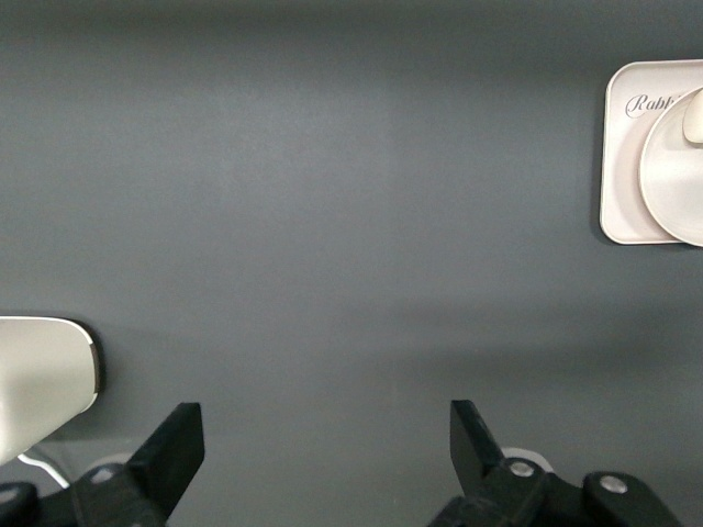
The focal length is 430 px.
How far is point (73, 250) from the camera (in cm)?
56.3
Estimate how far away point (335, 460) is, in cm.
60.1
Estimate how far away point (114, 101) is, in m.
0.535
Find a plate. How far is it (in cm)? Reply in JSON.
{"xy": [672, 161], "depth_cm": 53.3}
